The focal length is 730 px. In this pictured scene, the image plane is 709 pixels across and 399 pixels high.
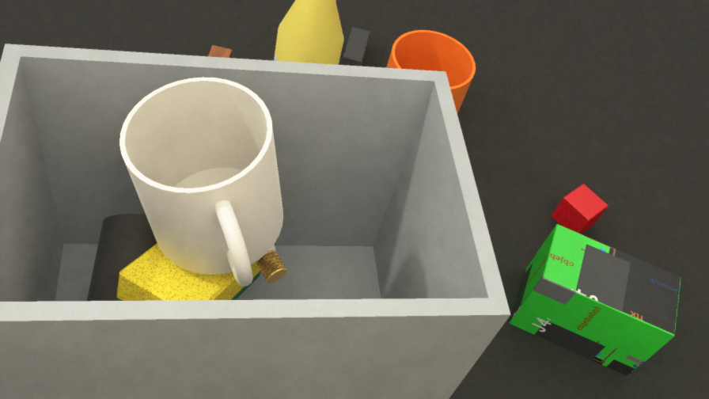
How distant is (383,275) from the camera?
2.144 ft

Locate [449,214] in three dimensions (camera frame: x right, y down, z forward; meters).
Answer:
(0.064, 0.010, 0.488)

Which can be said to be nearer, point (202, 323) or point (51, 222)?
point (202, 323)

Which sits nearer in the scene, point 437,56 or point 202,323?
point 202,323

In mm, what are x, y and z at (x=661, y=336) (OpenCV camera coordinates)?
(256, 115, 606)

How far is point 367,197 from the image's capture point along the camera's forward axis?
629 mm

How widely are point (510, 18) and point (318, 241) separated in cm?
46.6

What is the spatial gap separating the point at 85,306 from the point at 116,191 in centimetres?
23.0

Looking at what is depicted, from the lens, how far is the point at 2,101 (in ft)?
1.445

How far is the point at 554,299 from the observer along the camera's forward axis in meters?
0.623

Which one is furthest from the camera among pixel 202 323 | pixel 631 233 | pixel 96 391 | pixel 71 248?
pixel 631 233

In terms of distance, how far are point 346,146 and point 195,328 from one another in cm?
23.0

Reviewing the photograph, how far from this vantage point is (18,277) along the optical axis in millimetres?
474

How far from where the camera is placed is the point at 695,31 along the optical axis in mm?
1025

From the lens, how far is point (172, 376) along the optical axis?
43.1cm

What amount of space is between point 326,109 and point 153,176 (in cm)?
13.3

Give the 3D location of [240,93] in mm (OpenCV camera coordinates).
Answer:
(-74, -68, 467)

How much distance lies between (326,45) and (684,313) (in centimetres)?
43.7

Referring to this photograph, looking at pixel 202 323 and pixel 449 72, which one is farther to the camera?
pixel 449 72

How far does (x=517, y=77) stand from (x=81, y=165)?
21.38 inches

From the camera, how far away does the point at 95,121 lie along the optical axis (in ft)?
1.703

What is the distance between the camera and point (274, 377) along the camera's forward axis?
0.449 meters

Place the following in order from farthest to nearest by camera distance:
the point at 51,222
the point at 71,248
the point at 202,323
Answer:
the point at 71,248 → the point at 51,222 → the point at 202,323
